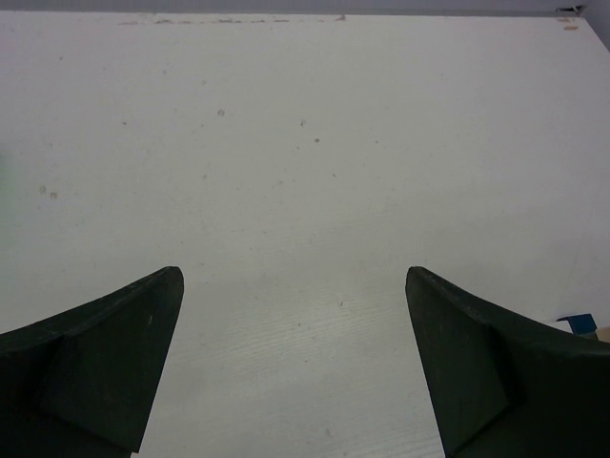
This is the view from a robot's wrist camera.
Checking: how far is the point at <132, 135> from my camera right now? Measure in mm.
370 mm.
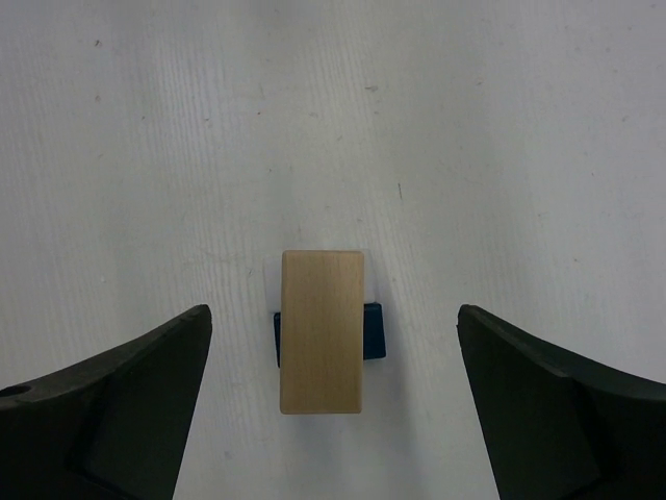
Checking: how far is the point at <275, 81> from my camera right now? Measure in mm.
234 mm.
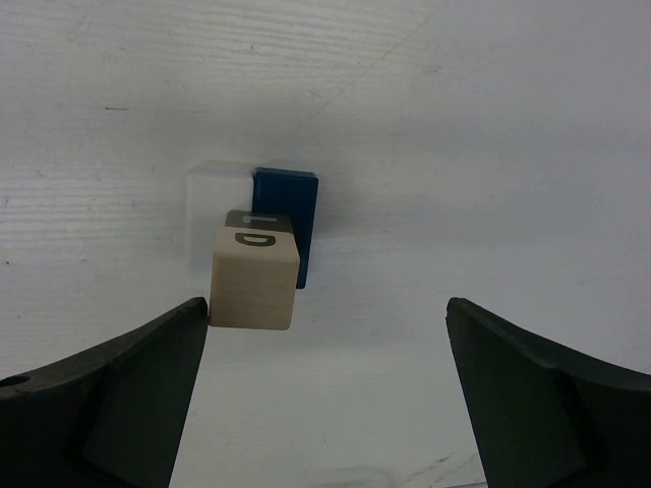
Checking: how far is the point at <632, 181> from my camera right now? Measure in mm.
231 mm.
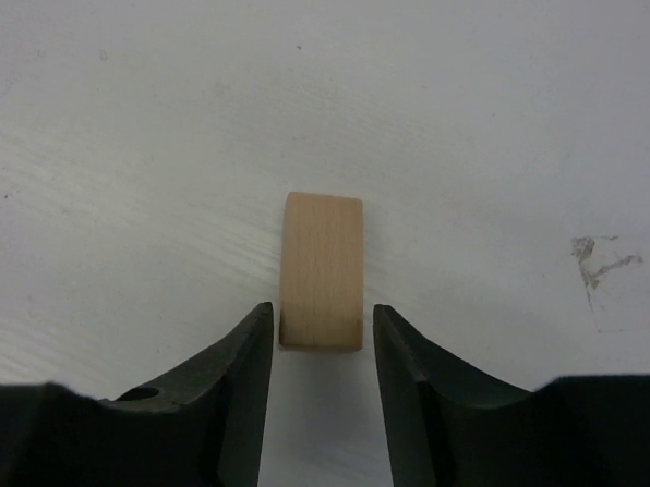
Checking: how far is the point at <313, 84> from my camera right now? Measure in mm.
184 mm.
